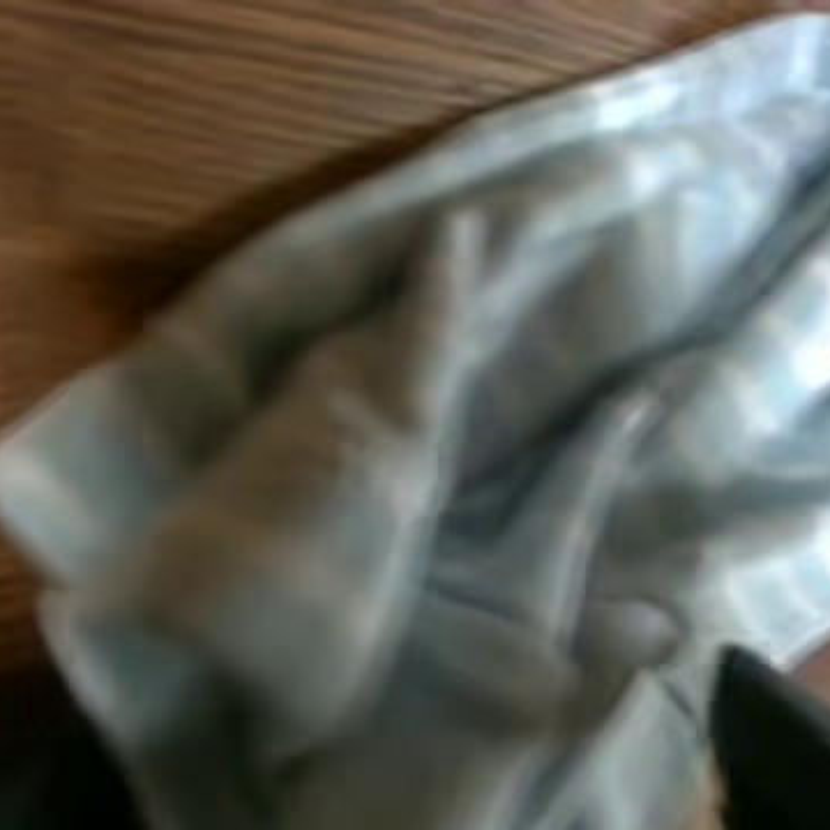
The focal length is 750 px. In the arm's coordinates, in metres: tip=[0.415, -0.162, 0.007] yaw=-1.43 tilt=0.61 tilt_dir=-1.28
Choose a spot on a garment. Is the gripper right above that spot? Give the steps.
Garment: pixel (526, 439)
Spot straight below the gripper: (398, 645)
Gap right in the picture ~ 0.028 m
Gap up in the picture ~ 0.021 m
Picture right, in the arm's axes = (cos(yaw), sin(yaw)) = (cos(-1.43), sin(-1.43)) = (0.140, -0.990)
Picture up, in the arm's axes = (-sin(yaw), cos(yaw)) = (0.990, 0.140)
Move = gap right * picture right + gap up * picture up = 0.028 * (0.140, -0.990) + 0.021 * (0.990, 0.140) = (0.025, -0.025) m
Target = tip + move = (0.415, -0.162) + (0.025, -0.025) = (0.440, -0.187) m
Distance to move = sqrt(0.025**2 + (-0.025)**2) = 0.035 m
Lined up (within 0.02 m)? 0.035 >= 0.02, so no
